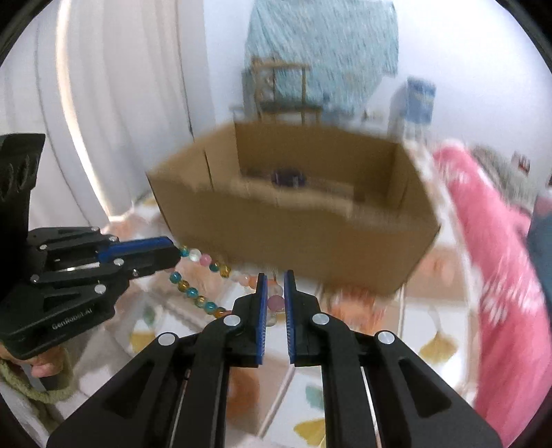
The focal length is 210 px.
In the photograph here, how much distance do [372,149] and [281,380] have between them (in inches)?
13.97

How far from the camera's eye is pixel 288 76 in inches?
61.75

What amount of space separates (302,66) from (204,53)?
742 millimetres

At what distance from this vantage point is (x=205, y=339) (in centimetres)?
6.6

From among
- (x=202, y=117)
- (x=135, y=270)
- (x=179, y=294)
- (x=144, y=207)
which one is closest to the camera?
(x=135, y=270)

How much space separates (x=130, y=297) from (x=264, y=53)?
6.755 ft

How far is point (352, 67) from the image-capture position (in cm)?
132.6

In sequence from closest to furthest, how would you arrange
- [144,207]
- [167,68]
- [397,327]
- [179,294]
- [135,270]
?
1. [135,270]
2. [397,327]
3. [179,294]
4. [144,207]
5. [167,68]

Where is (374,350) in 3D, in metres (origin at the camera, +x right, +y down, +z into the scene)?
(0.036, 0.046, 0.061)

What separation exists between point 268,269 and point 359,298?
10.7 cm

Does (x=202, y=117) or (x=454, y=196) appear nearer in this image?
(x=454, y=196)

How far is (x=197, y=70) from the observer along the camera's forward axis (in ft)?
4.062

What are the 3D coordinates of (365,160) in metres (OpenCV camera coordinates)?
(0.158, -0.112, 0.339)

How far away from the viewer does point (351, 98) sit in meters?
1.514

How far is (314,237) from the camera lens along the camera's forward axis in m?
0.177

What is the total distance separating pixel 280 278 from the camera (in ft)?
0.752

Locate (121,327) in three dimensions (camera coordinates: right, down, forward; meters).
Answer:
(-0.179, 0.120, 0.177)

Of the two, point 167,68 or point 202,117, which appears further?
point 202,117

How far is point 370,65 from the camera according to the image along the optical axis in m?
1.257

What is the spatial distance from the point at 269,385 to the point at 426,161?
1.862 feet

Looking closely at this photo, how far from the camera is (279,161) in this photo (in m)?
0.401

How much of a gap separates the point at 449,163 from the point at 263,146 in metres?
0.509

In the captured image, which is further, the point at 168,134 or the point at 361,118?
the point at 361,118
